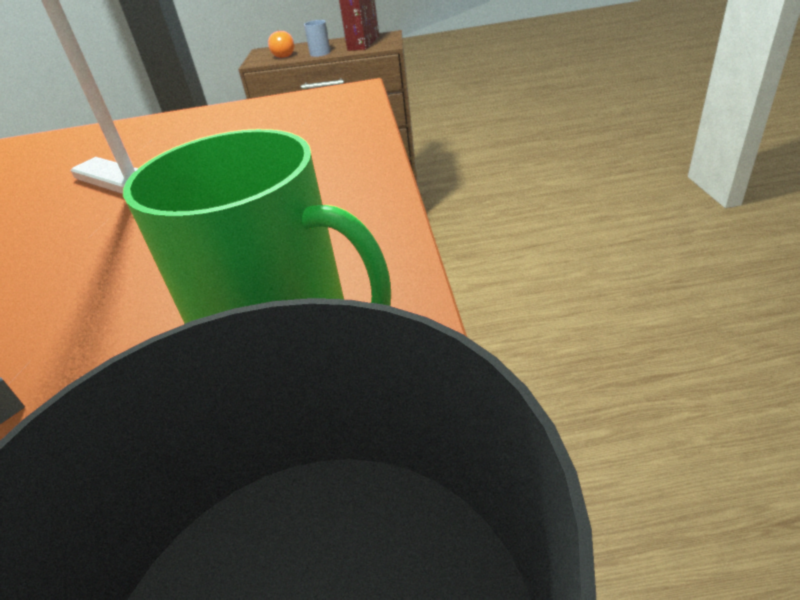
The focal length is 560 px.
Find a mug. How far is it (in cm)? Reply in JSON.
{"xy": [248, 232], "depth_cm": 23.6}
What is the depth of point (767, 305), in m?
1.582
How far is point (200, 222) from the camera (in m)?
0.228
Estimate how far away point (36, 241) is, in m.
0.464
